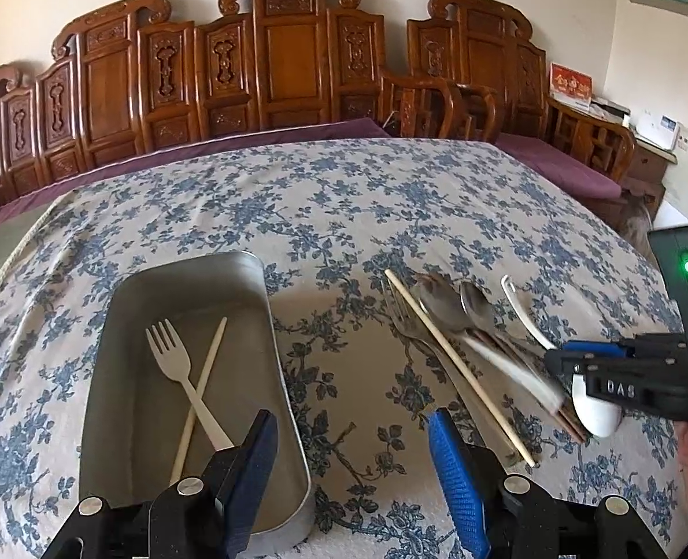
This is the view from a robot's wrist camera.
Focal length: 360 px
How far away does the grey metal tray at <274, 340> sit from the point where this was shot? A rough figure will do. Close to 27 centimetres.
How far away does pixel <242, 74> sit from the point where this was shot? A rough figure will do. Close to 111 centimetres.
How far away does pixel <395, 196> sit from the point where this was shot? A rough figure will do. Close to 48 centimetres.
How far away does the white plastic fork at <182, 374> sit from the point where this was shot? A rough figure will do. Close to 23 centimetres.
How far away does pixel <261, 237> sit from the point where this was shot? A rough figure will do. Close to 39 centimetres.
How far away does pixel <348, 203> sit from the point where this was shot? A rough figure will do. Close to 46 centimetres.
